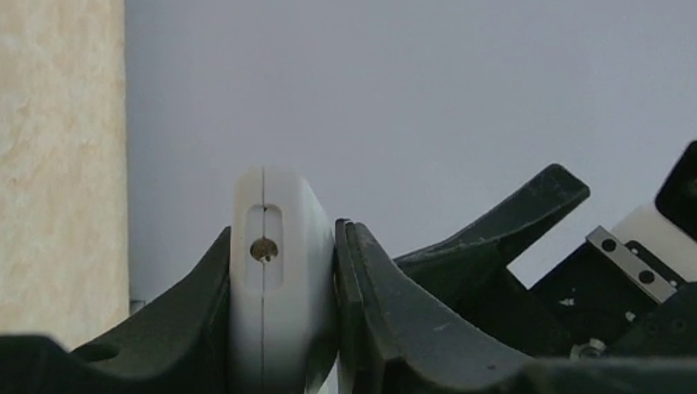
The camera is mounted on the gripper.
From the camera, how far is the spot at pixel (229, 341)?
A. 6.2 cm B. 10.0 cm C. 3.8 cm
B. 10.0 cm
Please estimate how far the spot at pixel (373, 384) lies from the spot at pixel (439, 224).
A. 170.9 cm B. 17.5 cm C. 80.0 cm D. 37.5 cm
C. 80.0 cm
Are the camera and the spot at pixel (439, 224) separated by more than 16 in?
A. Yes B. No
A. Yes
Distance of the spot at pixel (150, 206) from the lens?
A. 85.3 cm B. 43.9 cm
A. 85.3 cm
